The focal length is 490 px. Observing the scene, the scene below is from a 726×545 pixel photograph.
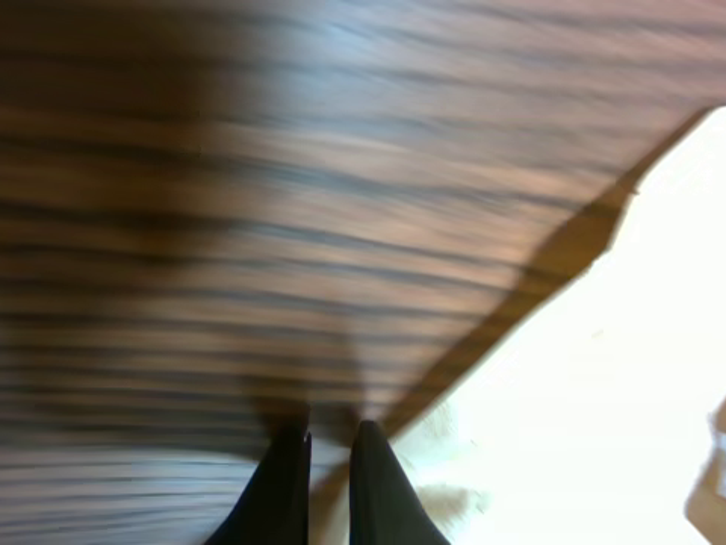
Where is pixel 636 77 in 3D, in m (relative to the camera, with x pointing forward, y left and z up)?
(0.090, -0.048, 0.035)

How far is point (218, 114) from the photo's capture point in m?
0.071

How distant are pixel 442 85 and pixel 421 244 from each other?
0.027m

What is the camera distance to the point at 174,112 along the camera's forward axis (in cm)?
6.9

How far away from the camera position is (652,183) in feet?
0.327

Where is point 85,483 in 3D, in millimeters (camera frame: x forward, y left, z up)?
(85, 50, -38)

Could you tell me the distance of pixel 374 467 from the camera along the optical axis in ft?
0.244

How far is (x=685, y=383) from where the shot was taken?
0.381 ft

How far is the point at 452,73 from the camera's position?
8.0cm

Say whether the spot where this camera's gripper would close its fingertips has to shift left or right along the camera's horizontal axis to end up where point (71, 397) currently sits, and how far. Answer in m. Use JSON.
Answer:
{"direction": "left", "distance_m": 0.041}

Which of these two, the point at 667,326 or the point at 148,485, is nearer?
the point at 148,485

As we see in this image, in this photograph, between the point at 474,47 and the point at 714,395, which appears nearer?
the point at 474,47

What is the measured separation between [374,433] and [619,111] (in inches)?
2.87

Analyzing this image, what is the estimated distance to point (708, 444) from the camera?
0.411ft

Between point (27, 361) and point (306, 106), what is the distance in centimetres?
6.0

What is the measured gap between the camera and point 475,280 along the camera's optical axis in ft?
0.312

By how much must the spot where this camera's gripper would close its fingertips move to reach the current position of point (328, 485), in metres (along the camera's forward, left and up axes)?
(0.006, -0.001, -0.010)

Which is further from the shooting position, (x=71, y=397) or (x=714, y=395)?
(x=714, y=395)

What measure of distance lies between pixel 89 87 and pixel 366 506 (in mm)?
68

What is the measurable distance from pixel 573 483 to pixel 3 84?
0.438ft

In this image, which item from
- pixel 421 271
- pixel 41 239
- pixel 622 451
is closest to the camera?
pixel 41 239

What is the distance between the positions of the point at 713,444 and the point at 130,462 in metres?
0.134

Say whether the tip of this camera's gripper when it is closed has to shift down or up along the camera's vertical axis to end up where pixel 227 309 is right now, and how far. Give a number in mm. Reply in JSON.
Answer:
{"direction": "up", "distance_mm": 28}

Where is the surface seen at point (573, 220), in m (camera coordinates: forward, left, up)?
(0.097, -0.040, 0.010)

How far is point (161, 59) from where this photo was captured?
0.066 metres

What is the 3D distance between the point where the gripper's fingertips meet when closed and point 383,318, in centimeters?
2.8

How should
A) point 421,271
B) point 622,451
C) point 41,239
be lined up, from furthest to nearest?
1. point 622,451
2. point 421,271
3. point 41,239
